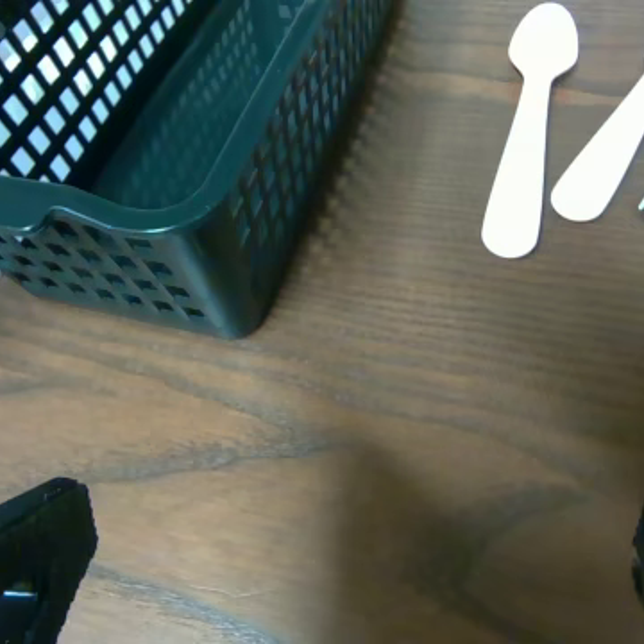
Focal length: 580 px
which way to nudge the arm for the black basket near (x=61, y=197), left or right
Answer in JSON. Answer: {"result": "left"}
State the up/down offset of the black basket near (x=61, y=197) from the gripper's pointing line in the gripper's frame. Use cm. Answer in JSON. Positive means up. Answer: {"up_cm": 3.9}
